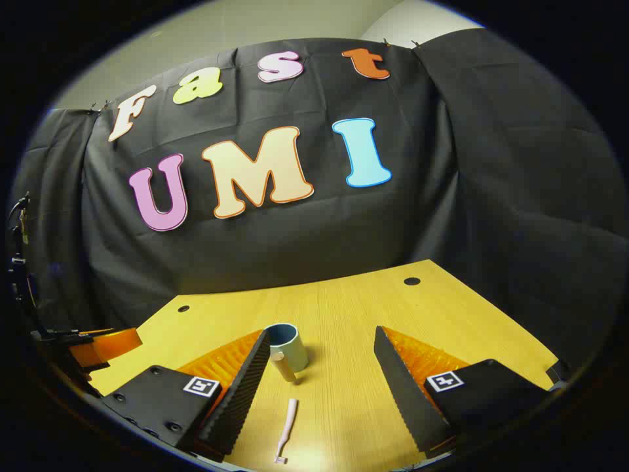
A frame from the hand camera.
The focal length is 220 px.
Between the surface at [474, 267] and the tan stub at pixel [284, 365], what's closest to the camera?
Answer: tan stub at pixel [284, 365]
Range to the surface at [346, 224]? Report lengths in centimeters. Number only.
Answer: 72.2
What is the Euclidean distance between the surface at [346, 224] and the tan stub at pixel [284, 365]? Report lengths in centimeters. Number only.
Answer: 55.5
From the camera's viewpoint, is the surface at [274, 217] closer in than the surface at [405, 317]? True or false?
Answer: false
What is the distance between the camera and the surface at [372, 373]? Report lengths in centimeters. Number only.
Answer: 28.9
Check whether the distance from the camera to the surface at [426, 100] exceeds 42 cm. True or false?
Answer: true
